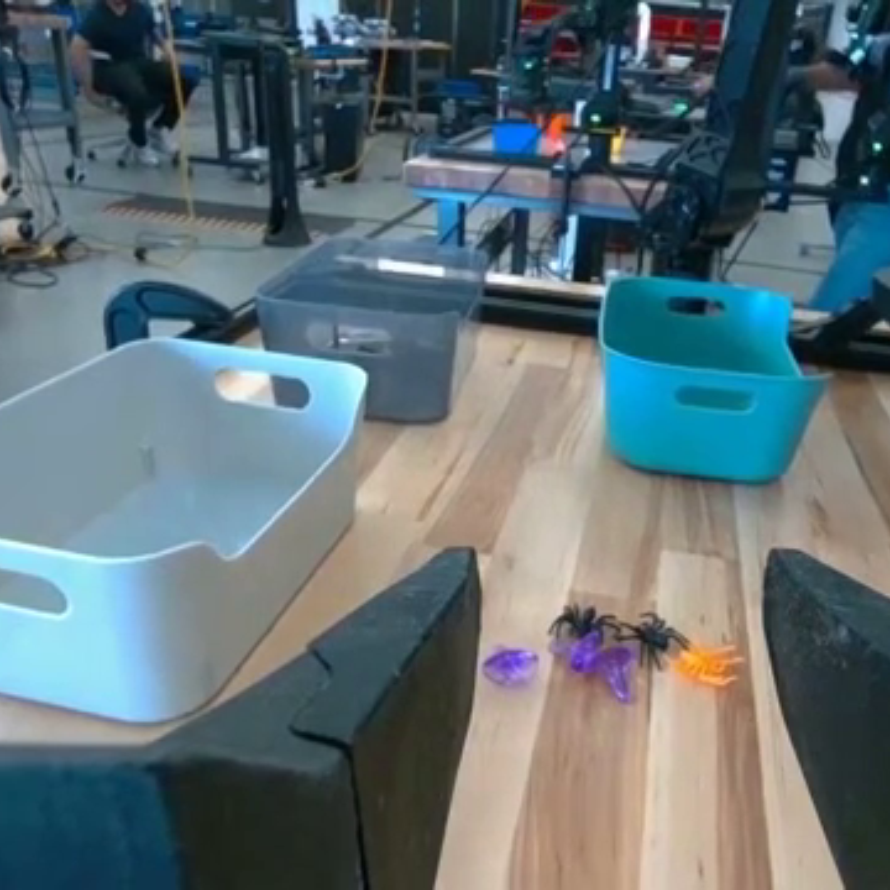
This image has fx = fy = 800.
Horizontal centring requires the black spider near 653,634 to move toward the left.
As seen in the photo, from the white bin near 97,532 the gripper is off to the right.
Left/right direction to push the teal bin near 713,396 to the white bin near 97,532: left.
